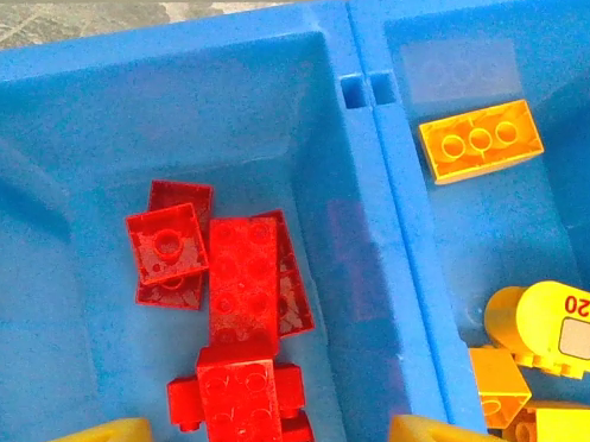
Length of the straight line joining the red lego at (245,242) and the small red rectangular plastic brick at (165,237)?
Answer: 1.5 inches
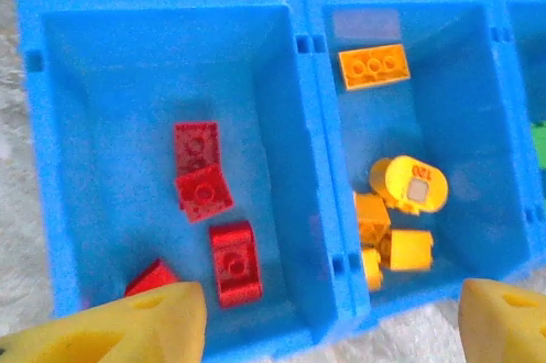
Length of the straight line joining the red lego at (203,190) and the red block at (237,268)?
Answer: 2.7 inches
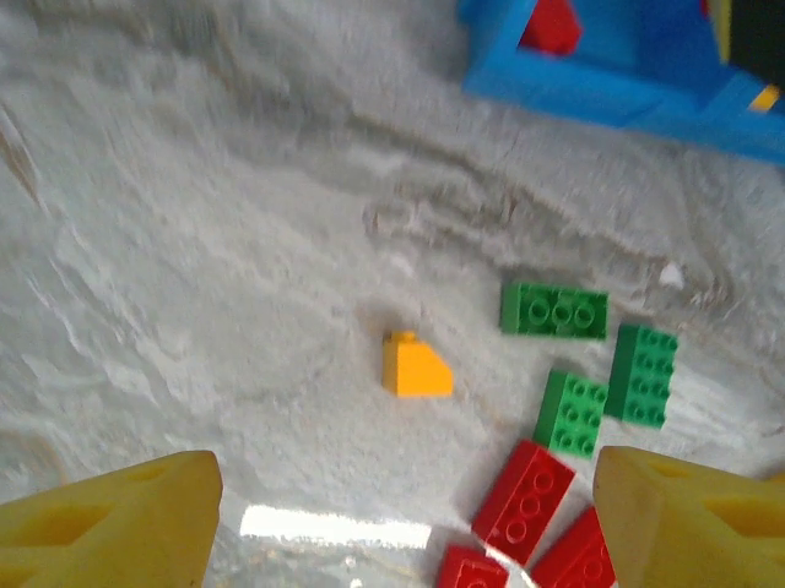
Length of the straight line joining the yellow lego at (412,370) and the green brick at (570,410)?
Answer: 4.2 inches
